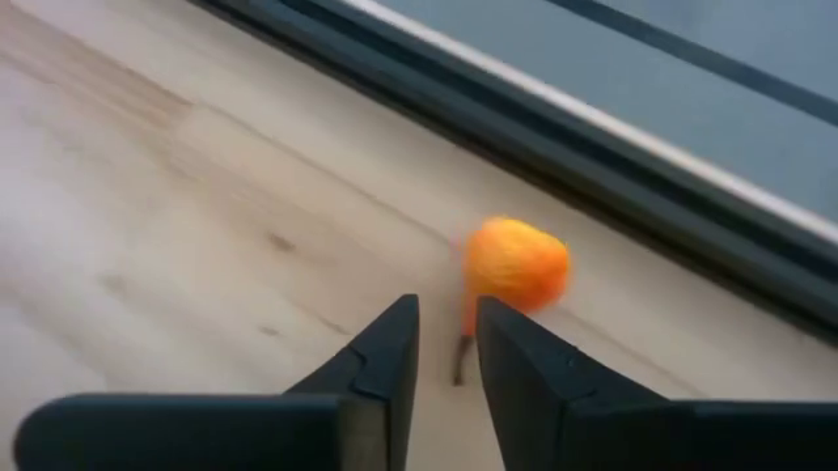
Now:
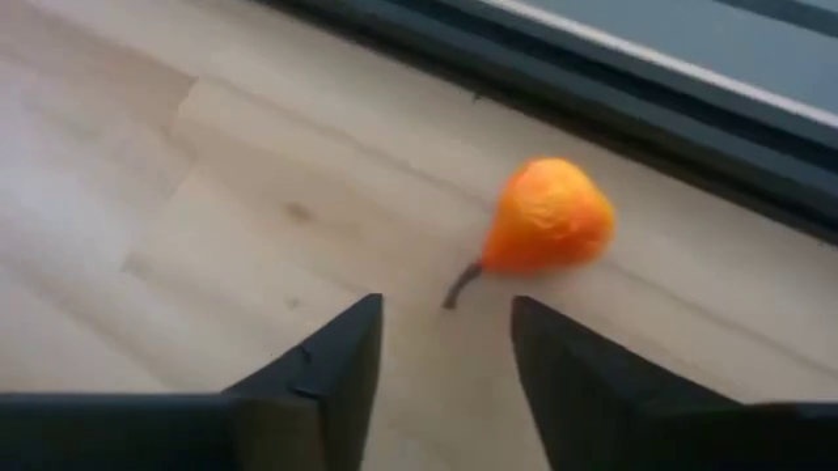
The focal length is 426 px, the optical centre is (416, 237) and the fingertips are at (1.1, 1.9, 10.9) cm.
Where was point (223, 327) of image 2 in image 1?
[199, 351]
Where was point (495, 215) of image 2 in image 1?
[464, 261]
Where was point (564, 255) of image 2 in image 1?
[526, 303]
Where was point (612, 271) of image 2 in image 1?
[567, 318]
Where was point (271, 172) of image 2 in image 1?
[257, 200]
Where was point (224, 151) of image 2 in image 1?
[214, 177]
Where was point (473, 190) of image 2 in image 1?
[447, 234]
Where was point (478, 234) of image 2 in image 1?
[447, 277]
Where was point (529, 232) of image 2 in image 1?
[495, 281]
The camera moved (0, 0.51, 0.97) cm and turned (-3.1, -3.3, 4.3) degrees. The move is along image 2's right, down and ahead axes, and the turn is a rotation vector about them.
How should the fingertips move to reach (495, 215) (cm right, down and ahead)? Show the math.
Match in image 1: (464, 261)
Lens distortion: small, but the shift is too small to rely on once the turn is undone
Depth ≈ 12.1 cm
Right of the camera = (x - centre x) × depth / focal length = (495 - 416) × 12.1 / 426 = 2.2 cm
Down from the camera = (y - centre y) × depth / focal length = (215 - 237) × 12.1 / 426 = -0.6 cm
Offset = (right, down, depth) - fingertips = (2.2, -0.6, 12.1) - (1.1, 1.9, 10.9) = (1.1, -2.5, 1.2) cm
Would the fingertips close on that exact spot? no
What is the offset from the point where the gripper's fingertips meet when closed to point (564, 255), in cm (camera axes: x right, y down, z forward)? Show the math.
Match in image 1: (526, 303)
Lens distortion: small
Corrected for the turn = (526, 303) rotated by (3.1, 3.3, -4.3) degrees = (556, 271)
Disparity in y = 271 - 255 = 16 px
Pixels from centre = 271 - 237 = 34 px
Depth = (focal length × move down - pixels from centre × move ahead) / disparity = (426 × 0.51 - 34 × 0.97) / 16 = (217.26 - 32.98) / 16 = 184.28 / 16 = 11.5 cm
Right of the camera = (x - centre x) × depth / focal length = (564 - 416) × 11.5 / 426 = 4.0 cm
Down from the camera = (y - centre y) × depth / focal length = (255 - 237) × 11.5 / 426 = 0.5 cm
Offset = (right, down, depth) - fingertips = (4.0, 0.5, 11.5) - (1.1, 1.9, 10.9) = (2.9, -1.4, 0.6) cm
Would the fingertips close on that exact spot? maybe
